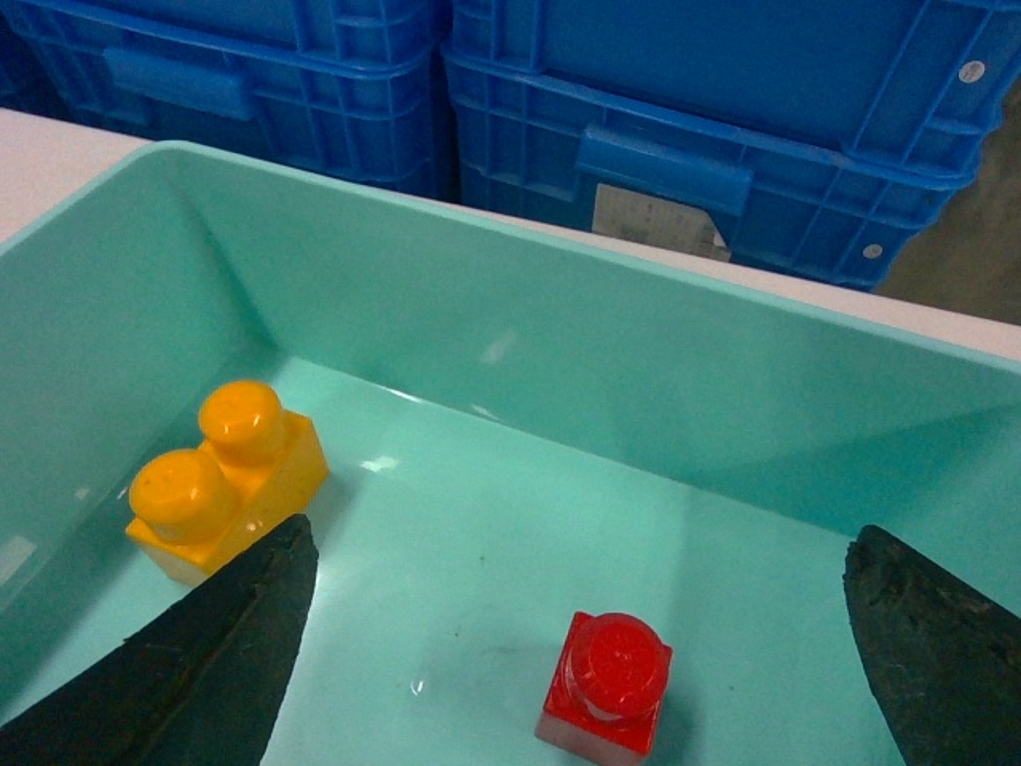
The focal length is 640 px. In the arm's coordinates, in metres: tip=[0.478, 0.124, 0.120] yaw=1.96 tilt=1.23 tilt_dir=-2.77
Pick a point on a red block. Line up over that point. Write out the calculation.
Red block: pixel (607, 683)
Where the gripper would land: (540, 714)
Offset right in the image ≈ 0.016 m
Offset up in the image ≈ 0.003 m
Image right, in the arm's axes = (cos(yaw), sin(yaw)) = (cos(1.96), sin(1.96)) = (-0.379, 0.925)
Image up, in the arm's axes = (-sin(yaw), cos(yaw)) = (-0.925, -0.379)
Move = offset right * image right + offset up * image up = 0.016 * (-0.379, 0.925) + 0.003 * (-0.925, -0.379) = (-0.009, 0.014) m
Goal = tip + move = (0.478, 0.124) + (-0.009, 0.014) = (0.469, 0.138) m
Length of the move = sqrt((-0.009)^2 + 0.014^2) = 0.017 m
Lined up to begin with (within 0.02 m)? 0.017 < 0.02, so yes
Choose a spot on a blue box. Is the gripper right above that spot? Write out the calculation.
Blue box: pixel (642, 91)
Where the gripper would land: (540, 714)
Offset right in the image ≈ 0.057 m
Offset up in the image ≈ 0.327 m
Image right, in the arm's axes = (cos(yaw), sin(yaw)) = (cos(1.96), sin(1.96)) = (-0.379, 0.925)
Image up, in the arm's axes = (-sin(yaw), cos(yaw)) = (-0.925, -0.379)
Move = offset right * image right + offset up * image up = 0.057 * (-0.379, 0.925) + 0.327 * (-0.925, -0.379) = (-0.324, -0.071) m
Goal = tip + move = (0.478, 0.124) + (-0.324, -0.071) = (0.154, 0.053) m
Length of the move = sqrt((-0.324)^2 + (-0.071)^2) = 0.332 m
Lined up (within 0.02 m)? 0.332 >= 0.02, so no
